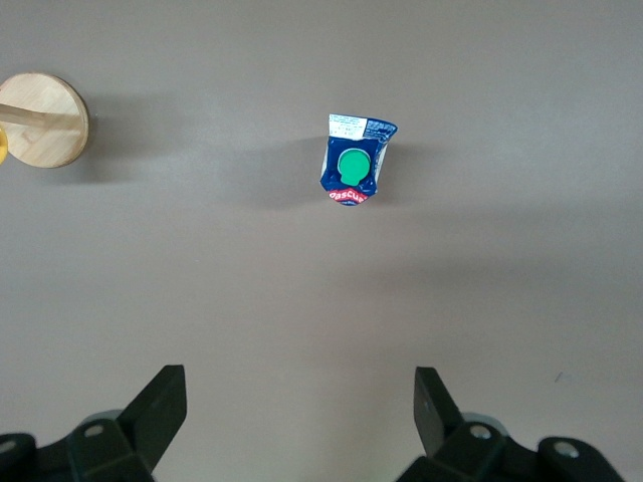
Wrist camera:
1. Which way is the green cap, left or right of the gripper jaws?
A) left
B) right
B
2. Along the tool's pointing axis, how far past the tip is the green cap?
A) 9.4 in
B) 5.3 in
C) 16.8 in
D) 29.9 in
A
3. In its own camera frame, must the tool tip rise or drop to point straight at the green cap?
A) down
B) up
B
